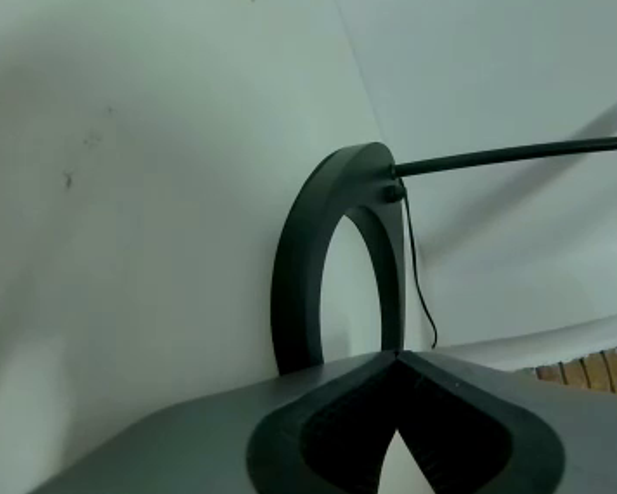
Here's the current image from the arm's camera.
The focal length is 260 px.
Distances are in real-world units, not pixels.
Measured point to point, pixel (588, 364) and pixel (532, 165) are 20 in apart.
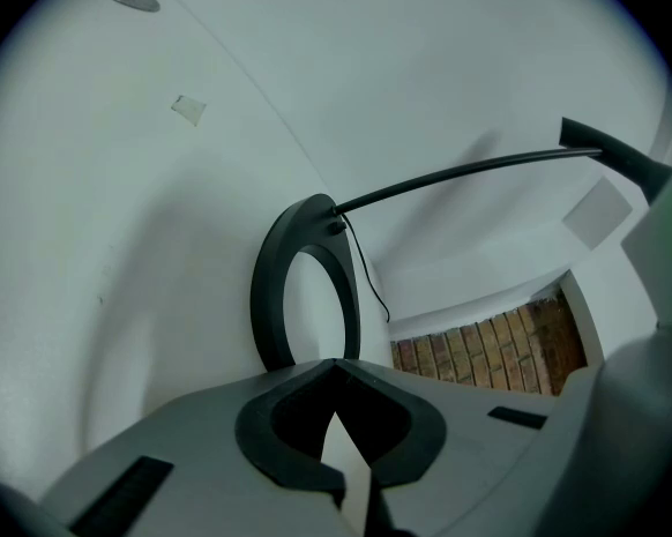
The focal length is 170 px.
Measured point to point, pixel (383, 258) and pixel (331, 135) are 12 in apart.
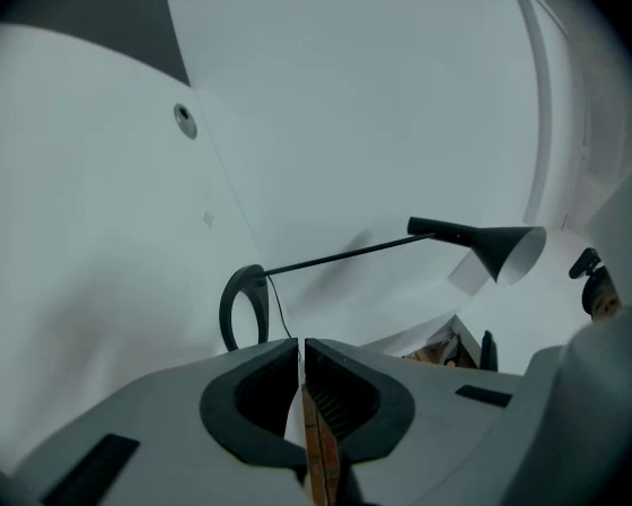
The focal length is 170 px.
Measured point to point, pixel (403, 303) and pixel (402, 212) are 15 in apart.
